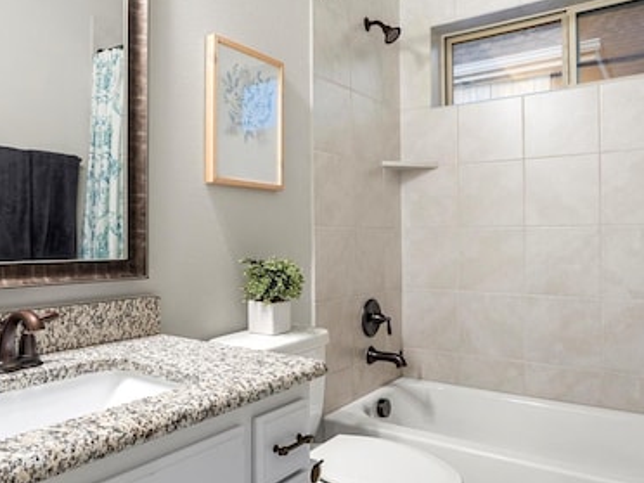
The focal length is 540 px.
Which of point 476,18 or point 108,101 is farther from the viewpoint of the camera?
point 476,18

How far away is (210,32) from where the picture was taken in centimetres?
162

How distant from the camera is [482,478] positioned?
191 centimetres

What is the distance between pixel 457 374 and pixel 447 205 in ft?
2.67

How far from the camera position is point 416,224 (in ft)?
8.97

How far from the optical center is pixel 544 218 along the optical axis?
2.44 m

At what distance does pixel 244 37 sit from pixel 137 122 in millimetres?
573

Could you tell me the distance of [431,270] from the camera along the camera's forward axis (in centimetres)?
270

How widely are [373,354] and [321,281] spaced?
53 cm

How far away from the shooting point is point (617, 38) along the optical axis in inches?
94.9

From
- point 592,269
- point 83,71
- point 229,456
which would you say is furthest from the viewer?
point 592,269

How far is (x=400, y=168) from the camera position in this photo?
2.70 meters

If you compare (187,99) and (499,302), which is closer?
(187,99)

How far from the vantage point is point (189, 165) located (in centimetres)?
155

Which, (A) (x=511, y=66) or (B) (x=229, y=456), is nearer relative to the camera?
(B) (x=229, y=456)

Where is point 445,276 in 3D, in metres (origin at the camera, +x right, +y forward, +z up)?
(0.59, 2.66, -0.17)

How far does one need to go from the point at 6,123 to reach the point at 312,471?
0.99 meters

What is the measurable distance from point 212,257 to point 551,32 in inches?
76.4

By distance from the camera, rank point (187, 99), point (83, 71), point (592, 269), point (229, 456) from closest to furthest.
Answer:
point (229, 456) < point (83, 71) < point (187, 99) < point (592, 269)

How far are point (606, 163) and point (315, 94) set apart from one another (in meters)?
1.23

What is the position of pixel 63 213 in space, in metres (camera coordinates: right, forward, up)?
(-0.60, 1.21, 0.06)

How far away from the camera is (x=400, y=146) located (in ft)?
9.11

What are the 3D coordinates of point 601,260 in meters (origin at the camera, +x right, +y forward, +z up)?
(1.16, 2.33, -0.08)
